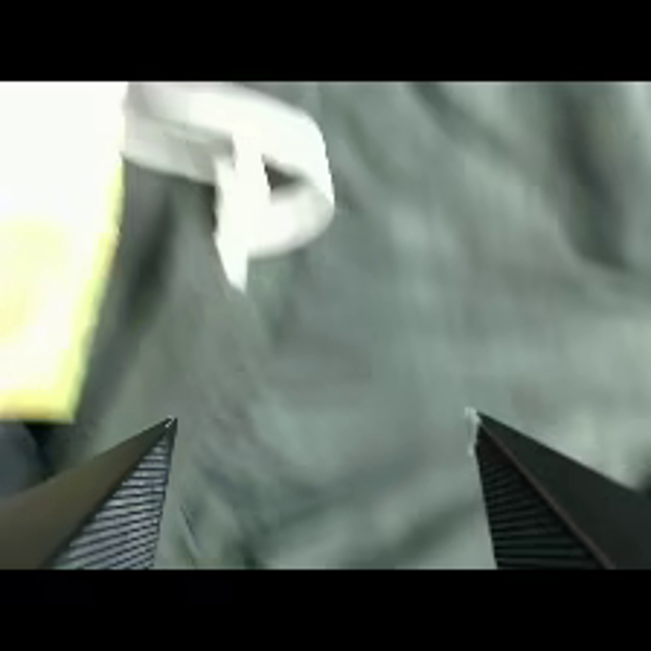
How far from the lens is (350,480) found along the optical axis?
37.1 cm

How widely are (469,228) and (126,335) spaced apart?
0.180 metres

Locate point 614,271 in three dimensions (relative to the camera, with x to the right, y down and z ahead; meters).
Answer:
(0.178, -0.037, 0.399)

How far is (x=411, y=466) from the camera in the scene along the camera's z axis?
382 millimetres

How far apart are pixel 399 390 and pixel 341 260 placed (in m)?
0.078

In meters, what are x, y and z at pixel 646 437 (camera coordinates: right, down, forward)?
(0.213, 0.063, 0.435)

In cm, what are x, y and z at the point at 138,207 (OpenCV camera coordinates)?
(-7.3, -5.7, 30.6)

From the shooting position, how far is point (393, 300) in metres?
0.356

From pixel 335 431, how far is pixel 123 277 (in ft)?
0.436

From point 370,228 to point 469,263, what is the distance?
0.198 ft

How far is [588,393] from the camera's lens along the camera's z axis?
41.2 centimetres

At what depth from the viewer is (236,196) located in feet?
1.043

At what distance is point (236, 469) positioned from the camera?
0.348 meters

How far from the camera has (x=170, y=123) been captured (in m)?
0.302

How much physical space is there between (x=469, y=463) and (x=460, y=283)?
104mm

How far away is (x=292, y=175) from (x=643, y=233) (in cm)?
21.5

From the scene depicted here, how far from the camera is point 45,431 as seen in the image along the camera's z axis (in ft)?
1.029

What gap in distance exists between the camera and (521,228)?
0.371 m
